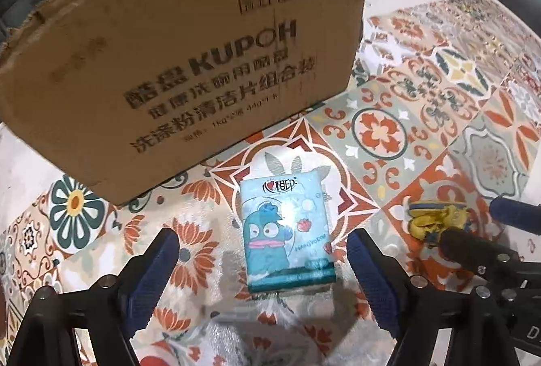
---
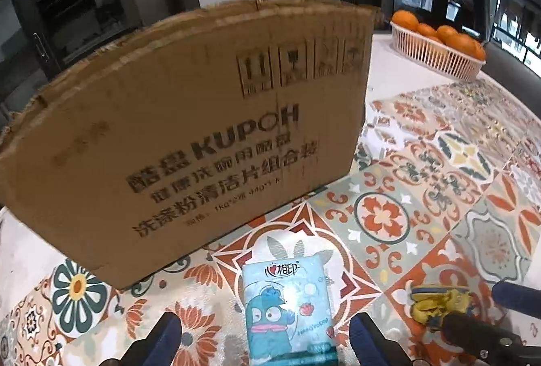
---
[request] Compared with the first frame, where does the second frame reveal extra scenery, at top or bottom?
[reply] top
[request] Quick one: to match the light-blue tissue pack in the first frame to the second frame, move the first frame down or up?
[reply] down
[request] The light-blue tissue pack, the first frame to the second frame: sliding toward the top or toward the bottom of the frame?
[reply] toward the bottom
